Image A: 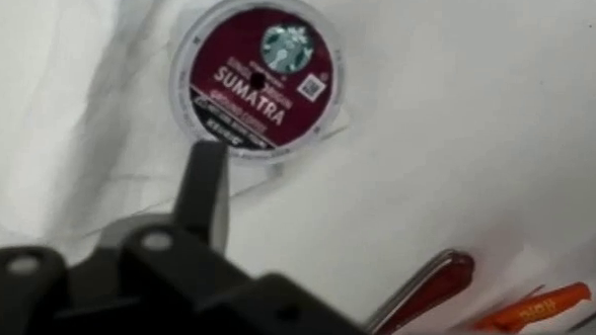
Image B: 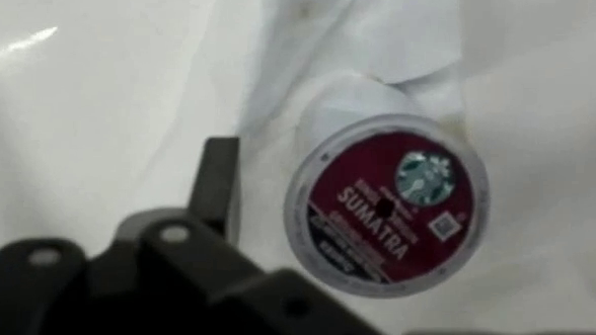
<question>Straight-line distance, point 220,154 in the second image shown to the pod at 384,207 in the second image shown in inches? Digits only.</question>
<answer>2.0</answer>
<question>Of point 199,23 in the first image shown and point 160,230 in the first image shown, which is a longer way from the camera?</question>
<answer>point 199,23 in the first image shown</answer>
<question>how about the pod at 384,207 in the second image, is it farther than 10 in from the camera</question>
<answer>no</answer>
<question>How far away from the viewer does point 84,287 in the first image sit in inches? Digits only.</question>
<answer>4.5</answer>
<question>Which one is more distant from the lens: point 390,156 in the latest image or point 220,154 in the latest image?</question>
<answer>point 390,156 in the latest image</answer>
